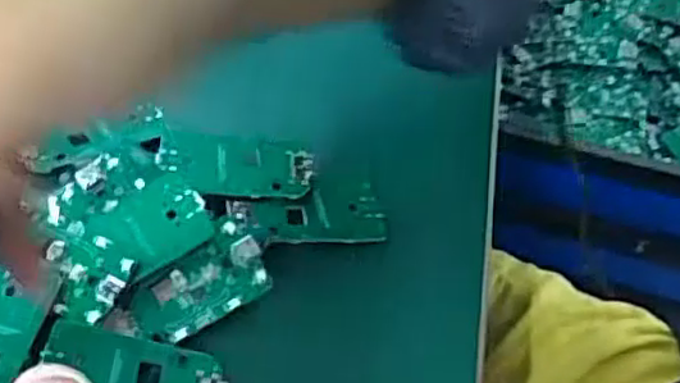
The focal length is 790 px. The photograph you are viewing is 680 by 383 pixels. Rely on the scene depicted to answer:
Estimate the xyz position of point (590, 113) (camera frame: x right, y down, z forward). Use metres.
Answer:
(0.194, -0.062, 0.650)

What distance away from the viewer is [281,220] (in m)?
0.310

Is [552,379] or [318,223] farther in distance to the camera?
[552,379]

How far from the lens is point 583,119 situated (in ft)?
2.115

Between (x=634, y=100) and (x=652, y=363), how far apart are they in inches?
10.38

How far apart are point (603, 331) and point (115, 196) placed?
32.4 centimetres

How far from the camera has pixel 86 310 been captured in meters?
0.269

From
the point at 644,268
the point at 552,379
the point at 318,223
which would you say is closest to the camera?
the point at 318,223

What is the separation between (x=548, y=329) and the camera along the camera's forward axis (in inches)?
19.21

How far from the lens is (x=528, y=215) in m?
0.661

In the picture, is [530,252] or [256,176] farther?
[530,252]

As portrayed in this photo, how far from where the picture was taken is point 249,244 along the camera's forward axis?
28.9 cm

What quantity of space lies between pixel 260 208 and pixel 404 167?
64 mm

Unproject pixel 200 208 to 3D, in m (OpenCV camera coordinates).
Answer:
(-0.052, 0.006, 0.289)

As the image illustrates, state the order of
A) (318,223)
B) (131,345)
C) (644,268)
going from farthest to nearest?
(644,268)
(318,223)
(131,345)

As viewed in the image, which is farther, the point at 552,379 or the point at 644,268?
the point at 644,268

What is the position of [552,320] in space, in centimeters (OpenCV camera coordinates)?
(12.4, 7.6, 49.4)

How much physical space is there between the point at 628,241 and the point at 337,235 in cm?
41.3

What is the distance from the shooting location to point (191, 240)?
0.928ft

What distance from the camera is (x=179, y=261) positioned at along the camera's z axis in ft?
0.927

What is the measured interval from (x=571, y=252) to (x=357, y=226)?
1.291 feet

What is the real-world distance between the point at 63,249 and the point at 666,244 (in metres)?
0.515

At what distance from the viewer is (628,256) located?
2.179ft
